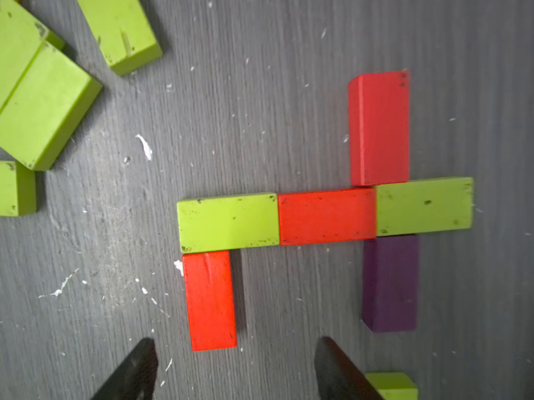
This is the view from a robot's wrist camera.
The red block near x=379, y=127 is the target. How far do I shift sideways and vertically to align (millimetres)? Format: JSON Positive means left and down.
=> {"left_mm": -79, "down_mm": -57}
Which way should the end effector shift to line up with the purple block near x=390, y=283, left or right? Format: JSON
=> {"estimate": "right"}
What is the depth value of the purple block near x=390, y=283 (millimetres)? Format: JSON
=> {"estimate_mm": 157}
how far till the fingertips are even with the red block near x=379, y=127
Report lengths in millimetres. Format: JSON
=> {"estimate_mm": 89}
